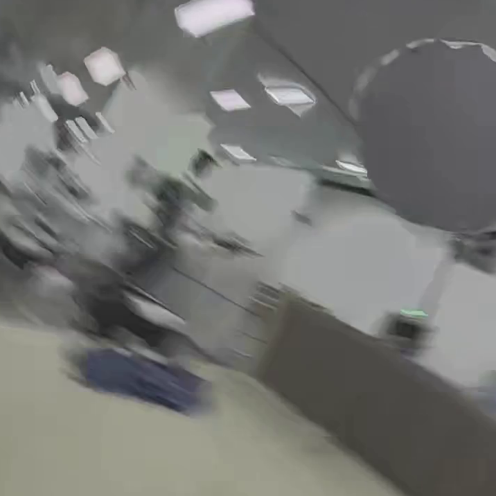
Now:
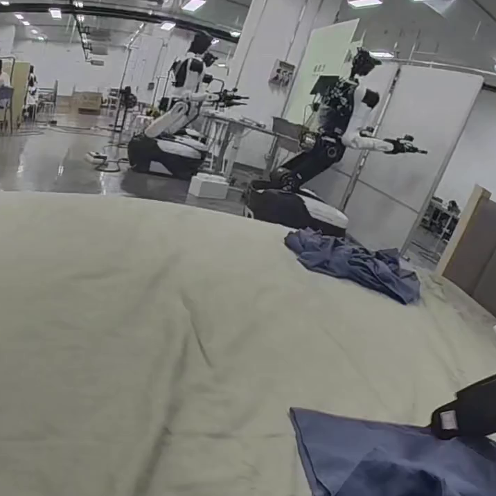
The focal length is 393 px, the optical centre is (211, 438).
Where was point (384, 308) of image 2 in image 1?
[156, 420]
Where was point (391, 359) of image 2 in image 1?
[135, 474]
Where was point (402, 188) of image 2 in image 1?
[232, 284]
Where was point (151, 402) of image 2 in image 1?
out of view
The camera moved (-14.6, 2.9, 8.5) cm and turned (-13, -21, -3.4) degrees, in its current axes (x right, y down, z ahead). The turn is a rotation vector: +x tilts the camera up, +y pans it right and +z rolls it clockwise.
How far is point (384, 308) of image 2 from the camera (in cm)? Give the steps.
In image 1: (156, 420)
Lens distortion: too large to triangulate
Depth by eye: about 66.9 cm
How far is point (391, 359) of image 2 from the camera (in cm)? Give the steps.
In image 1: (135, 474)
Lens distortion: too large to triangulate
Depth by eye: about 50.7 cm
